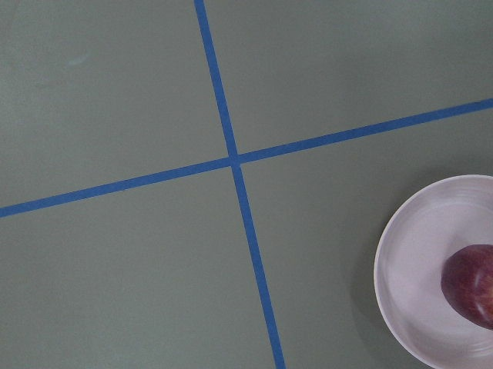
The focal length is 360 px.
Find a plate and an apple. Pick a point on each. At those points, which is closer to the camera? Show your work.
Plate: at (447, 217), depth ~ 37.4 cm
Apple: at (467, 269), depth ~ 32.6 cm
Comparison: 32.6 < 37.4
Closer to the camera: apple
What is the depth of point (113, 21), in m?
0.389
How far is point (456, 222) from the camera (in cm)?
37.4
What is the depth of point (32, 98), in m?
0.388
